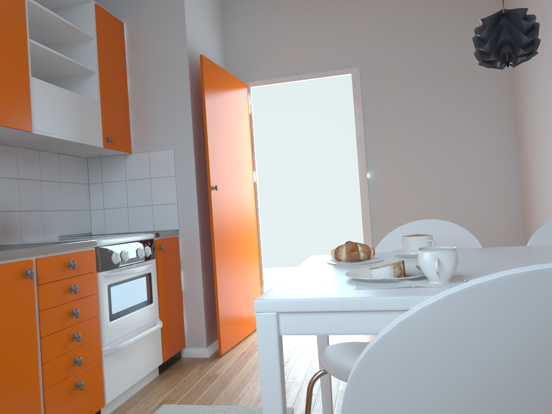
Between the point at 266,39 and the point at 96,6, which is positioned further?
the point at 266,39

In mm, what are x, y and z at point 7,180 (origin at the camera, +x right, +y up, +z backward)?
(-1420, 119, -2666)

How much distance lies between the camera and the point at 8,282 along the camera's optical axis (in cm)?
174

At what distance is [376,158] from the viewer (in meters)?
3.84

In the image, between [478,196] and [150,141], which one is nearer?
[150,141]

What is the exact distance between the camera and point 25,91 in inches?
92.3

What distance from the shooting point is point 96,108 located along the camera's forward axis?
2.97 meters

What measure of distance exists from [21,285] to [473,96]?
3.35m

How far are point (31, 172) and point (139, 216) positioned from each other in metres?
0.76

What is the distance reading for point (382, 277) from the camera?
1.03 metres

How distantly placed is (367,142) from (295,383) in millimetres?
2053

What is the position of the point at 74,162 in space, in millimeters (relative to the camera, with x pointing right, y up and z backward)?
(-1284, 268, -3272)

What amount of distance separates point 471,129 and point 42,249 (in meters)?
3.15

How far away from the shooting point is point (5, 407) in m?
1.69

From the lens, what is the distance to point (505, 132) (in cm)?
362

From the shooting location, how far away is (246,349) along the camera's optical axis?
10.9 feet

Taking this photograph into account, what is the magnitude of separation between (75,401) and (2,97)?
4.61 ft

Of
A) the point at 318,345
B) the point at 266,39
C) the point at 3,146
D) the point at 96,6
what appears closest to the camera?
the point at 318,345

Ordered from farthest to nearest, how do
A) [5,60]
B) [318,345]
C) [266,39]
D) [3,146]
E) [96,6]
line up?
1. [266,39]
2. [96,6]
3. [3,146]
4. [5,60]
5. [318,345]

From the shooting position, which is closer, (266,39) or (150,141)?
(150,141)

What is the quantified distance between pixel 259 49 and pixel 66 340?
2.90m

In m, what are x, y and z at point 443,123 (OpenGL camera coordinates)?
(1.42, 0.61, -3.73)

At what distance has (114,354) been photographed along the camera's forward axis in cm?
238
